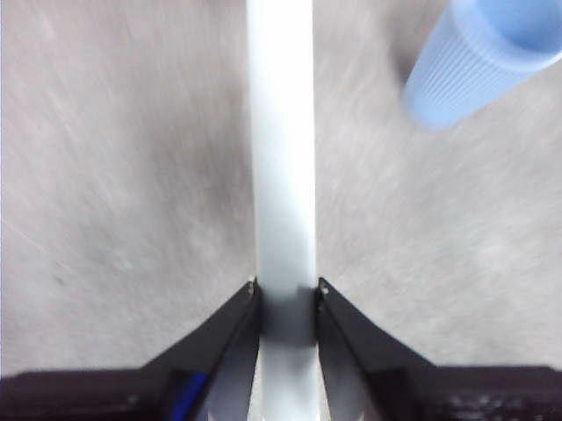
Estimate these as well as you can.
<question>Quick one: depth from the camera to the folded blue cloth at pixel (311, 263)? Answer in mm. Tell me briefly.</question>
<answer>I can't spot any folded blue cloth.</answer>
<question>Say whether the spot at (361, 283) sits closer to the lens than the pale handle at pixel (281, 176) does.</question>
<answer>no</answer>
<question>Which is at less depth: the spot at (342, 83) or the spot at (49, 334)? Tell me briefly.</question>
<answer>It looks like the spot at (49, 334) is nearer.</answer>
